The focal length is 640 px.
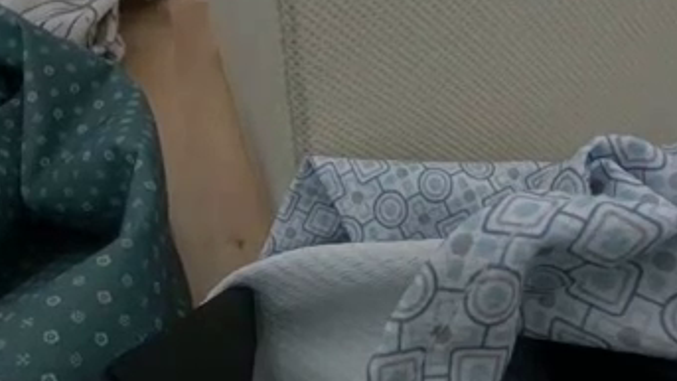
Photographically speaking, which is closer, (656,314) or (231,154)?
(656,314)

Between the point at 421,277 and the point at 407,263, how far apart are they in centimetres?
1.6

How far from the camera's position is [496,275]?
72 millimetres

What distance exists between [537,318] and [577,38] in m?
0.128

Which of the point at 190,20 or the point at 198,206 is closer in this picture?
the point at 198,206

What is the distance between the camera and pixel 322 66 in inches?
6.74

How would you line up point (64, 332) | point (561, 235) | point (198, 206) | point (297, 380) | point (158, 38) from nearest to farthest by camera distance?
point (561, 235) < point (297, 380) < point (64, 332) < point (198, 206) < point (158, 38)

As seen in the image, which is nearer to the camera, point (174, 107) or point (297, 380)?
point (297, 380)

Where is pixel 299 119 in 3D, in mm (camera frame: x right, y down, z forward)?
(-11, -20, 179)

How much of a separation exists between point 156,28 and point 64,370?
33.3 cm

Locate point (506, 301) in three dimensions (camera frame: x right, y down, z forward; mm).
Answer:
(19, 13, 72)

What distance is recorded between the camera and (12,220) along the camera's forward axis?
0.219 meters

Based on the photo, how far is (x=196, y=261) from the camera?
276 millimetres

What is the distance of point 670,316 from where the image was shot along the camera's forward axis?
0.072 metres

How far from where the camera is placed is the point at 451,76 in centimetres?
18.2

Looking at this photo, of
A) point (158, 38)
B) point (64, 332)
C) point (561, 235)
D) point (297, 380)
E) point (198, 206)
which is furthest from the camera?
point (158, 38)

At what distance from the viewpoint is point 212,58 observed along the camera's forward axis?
409 millimetres

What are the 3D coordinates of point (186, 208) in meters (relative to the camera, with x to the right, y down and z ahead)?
(-0.072, 0.009, 0.303)

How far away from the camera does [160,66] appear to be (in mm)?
402

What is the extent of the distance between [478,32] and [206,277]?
0.507ft

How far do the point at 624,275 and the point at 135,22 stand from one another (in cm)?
43.8

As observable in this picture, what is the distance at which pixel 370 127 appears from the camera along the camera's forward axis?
7.35 inches

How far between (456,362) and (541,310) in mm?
13
